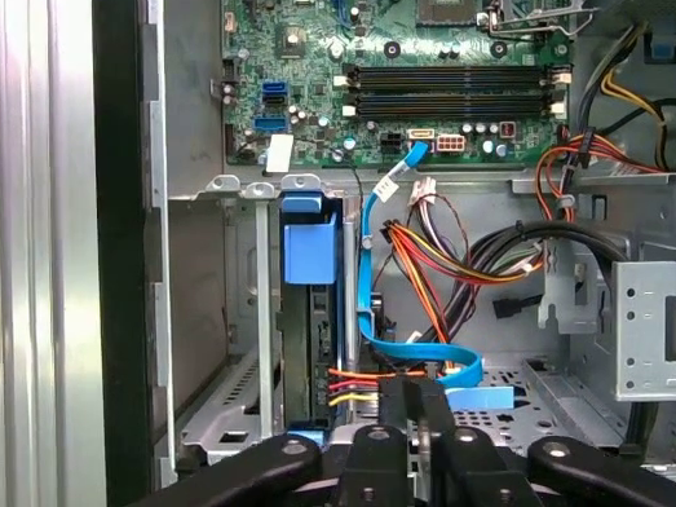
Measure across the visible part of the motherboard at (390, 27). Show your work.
True size ~ 24.4 cm
Edges: (224, 27), (571, 27)
Apparent size = 571 - 224 = 347 px
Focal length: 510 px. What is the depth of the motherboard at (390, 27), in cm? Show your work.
Distance = focal length * true size / apparent size = 510 * 24.4 / 347 = 35.9 cm
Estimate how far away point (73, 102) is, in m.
0.387
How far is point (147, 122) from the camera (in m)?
0.215
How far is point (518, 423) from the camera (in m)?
0.291
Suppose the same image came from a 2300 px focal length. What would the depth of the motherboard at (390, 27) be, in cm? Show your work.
Distance = focal length * true size / apparent size = 2300 * 24.4 / 347 = 161.7 cm
